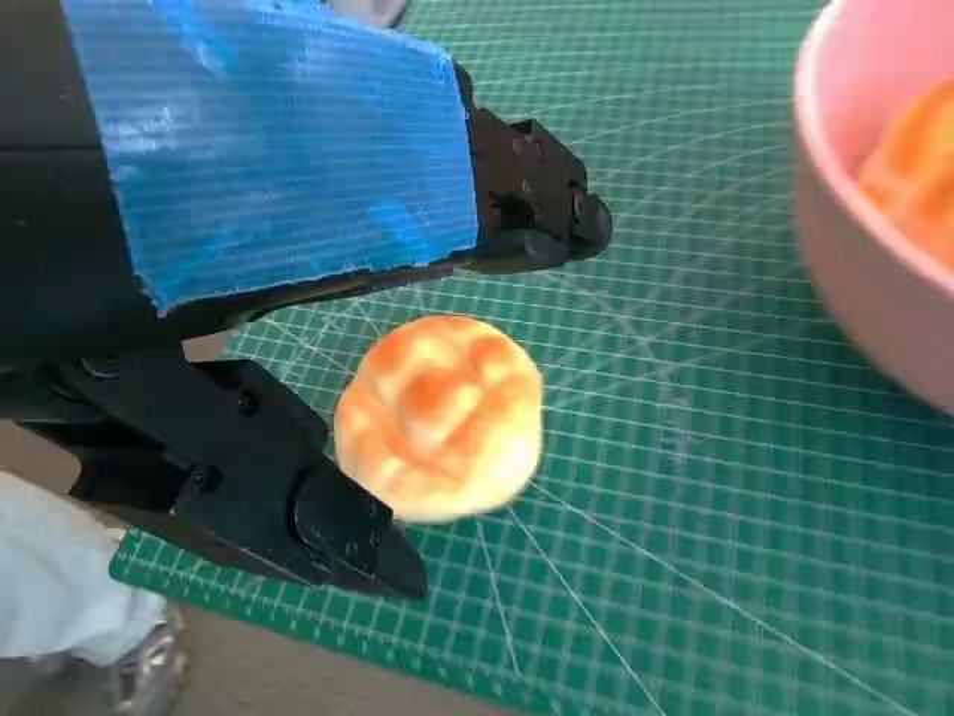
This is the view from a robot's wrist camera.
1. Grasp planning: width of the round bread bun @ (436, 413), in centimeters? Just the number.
7.4
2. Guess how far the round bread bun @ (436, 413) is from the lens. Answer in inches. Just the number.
7.6
